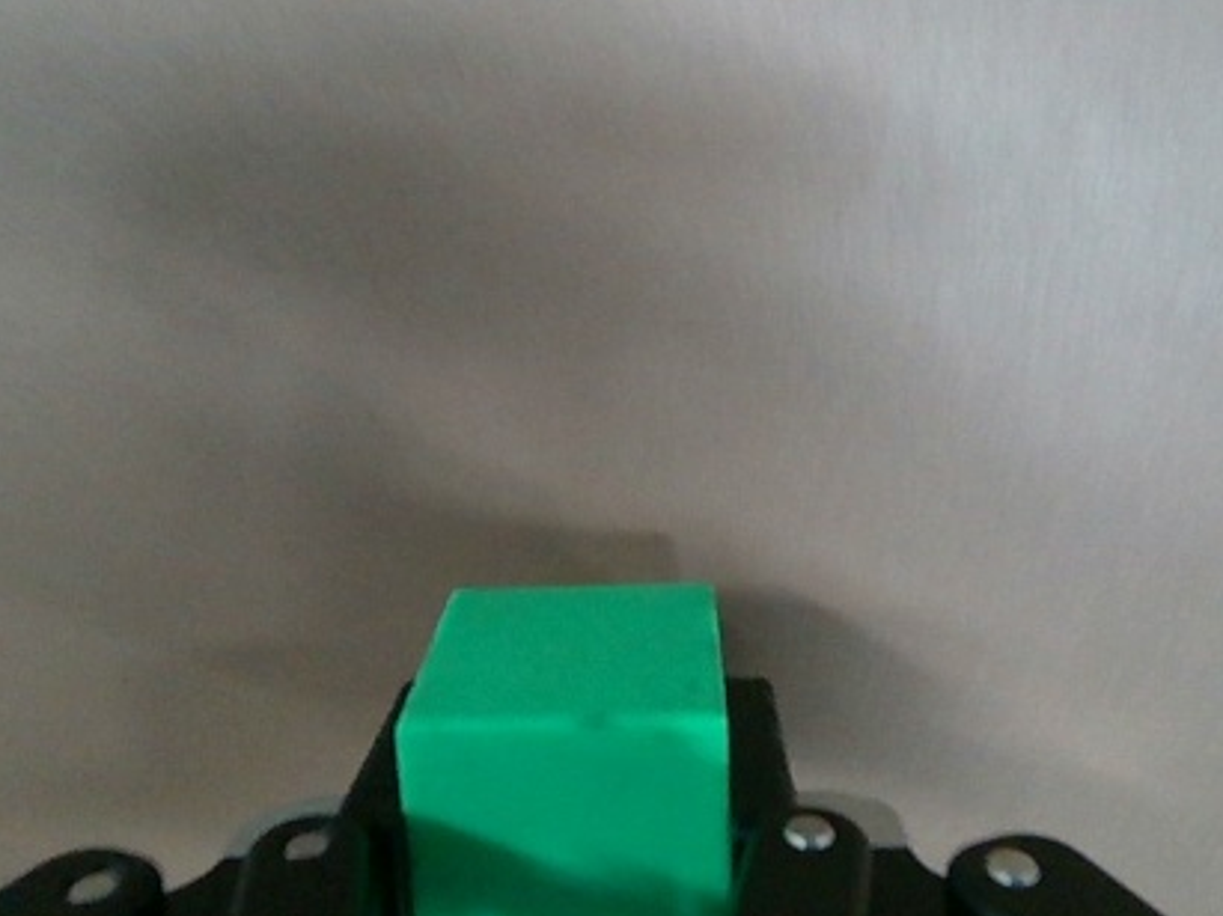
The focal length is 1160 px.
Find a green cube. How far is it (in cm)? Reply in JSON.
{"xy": [566, 712], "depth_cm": 11.8}
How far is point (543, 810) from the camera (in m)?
0.117
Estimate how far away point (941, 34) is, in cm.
15.2
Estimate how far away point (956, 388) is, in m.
0.159
